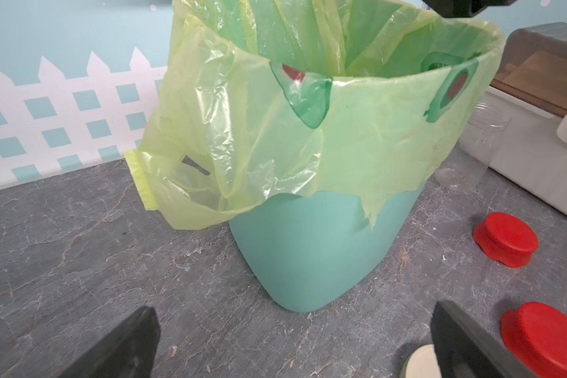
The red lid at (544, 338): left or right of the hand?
Right.
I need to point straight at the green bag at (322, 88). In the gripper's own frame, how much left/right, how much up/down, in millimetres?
Shift 13 millimetres to the right and 64 millimetres up.
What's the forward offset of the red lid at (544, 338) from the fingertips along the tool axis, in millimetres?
108 millimetres or so.
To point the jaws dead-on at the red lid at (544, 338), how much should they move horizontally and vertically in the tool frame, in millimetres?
The sideways and vertical offset from the gripper's axis to the red lid at (544, 338) is 251 millimetres to the right and 174 millimetres down.
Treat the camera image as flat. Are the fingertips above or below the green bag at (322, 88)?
In the camera image, the fingertips are below the green bag at (322, 88).
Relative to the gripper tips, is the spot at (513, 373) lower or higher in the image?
In the image, the spot at (513, 373) appears lower than the gripper tips.
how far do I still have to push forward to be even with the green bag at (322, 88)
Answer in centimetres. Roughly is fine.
Still 6 centimetres.
